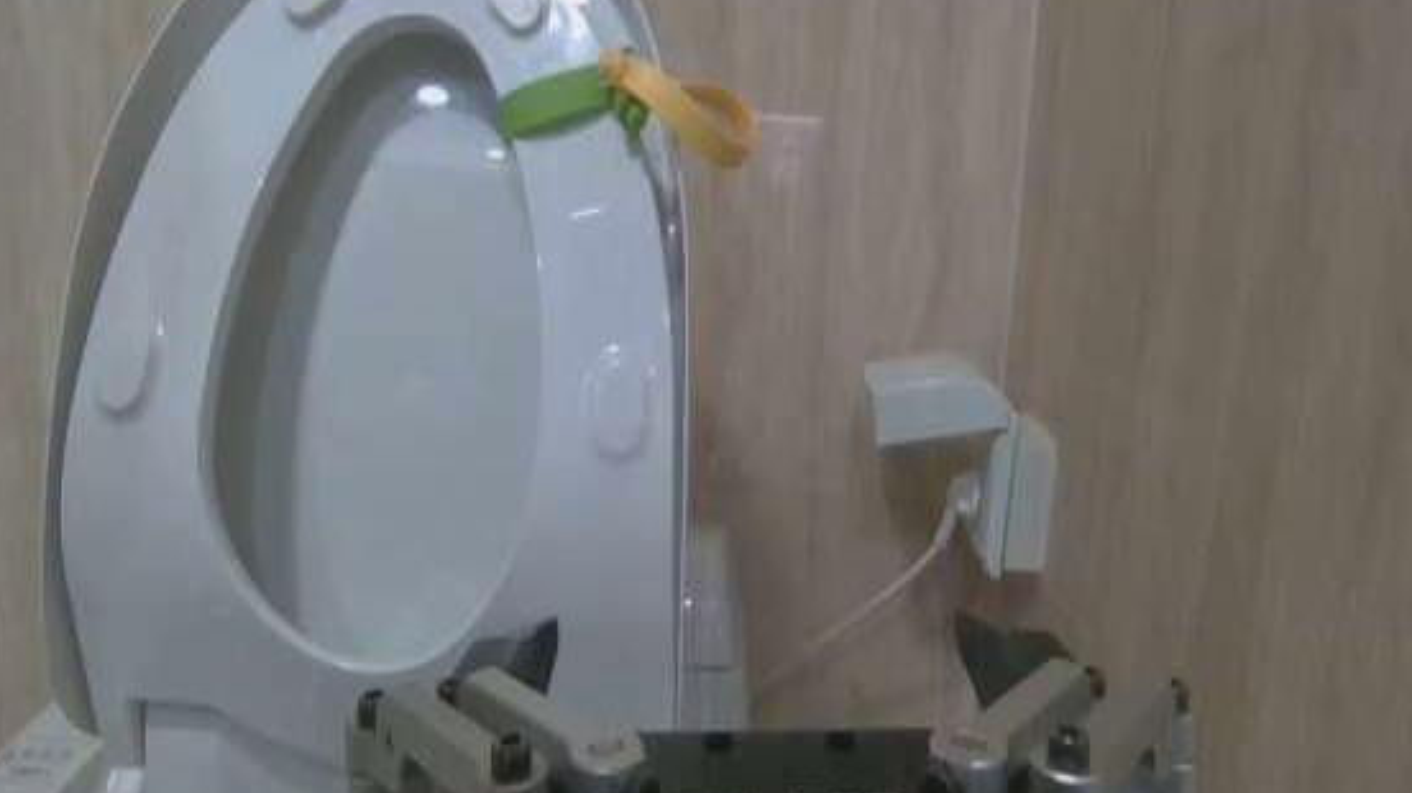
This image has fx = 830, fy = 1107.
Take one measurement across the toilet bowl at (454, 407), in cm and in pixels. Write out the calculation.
Physical span ≈ 37.8 cm
Edge pixels: (56, 416), (685, 402)
Span in the image = √((685 − 56)² + (416 − 402)²) = 629 px
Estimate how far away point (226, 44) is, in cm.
52.3
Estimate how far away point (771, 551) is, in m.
0.86
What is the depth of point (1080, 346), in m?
0.65
